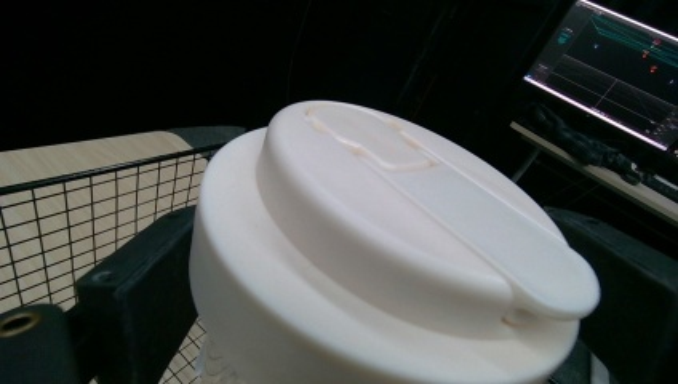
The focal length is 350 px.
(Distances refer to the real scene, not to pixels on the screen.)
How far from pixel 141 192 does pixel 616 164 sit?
142.2 cm

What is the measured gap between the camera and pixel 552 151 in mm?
1203

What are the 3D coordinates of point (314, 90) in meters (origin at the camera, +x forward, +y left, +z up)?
(1.608, 0.112, 0.469)

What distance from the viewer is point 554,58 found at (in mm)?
1464

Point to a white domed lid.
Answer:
(384, 232)

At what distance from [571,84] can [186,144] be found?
1580 mm

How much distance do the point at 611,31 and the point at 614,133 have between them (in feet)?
1.318

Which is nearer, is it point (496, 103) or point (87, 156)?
point (87, 156)

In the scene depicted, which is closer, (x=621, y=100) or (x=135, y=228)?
(x=135, y=228)

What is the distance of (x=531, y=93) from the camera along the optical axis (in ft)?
5.034

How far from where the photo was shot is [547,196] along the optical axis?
1671 mm

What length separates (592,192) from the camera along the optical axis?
156.8 centimetres

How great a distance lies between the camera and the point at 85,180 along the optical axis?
39.7 centimetres

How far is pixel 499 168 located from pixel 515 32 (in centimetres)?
68.1

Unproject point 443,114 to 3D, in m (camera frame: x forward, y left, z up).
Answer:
(1.505, -0.456, 0.335)

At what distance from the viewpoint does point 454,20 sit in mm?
1379

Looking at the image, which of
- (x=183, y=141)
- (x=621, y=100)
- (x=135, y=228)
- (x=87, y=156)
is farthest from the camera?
(x=621, y=100)

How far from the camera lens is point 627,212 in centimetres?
150.5
